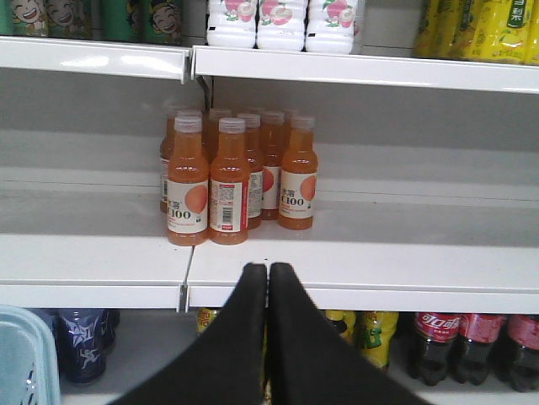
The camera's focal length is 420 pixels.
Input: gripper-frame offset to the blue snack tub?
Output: Left 19.6 centimeters; down 19.0 centimeters; forward 17.2 centimeters
